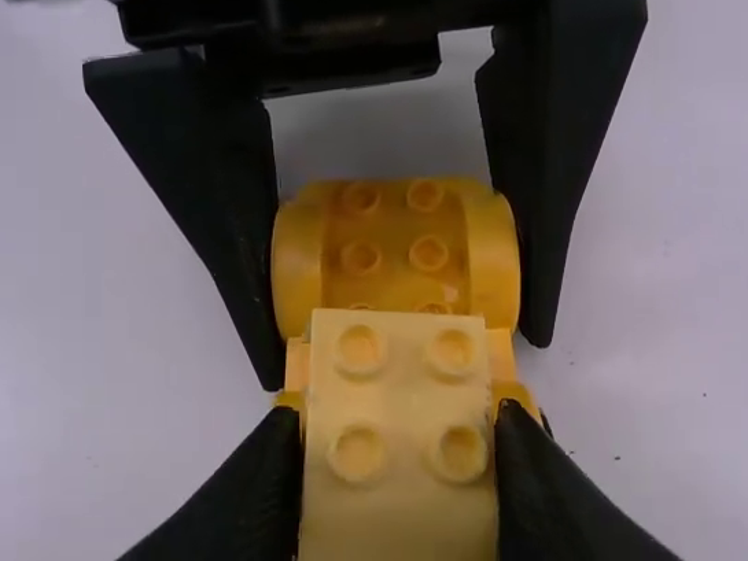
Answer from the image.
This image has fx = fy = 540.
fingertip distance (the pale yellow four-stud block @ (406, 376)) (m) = 0.012
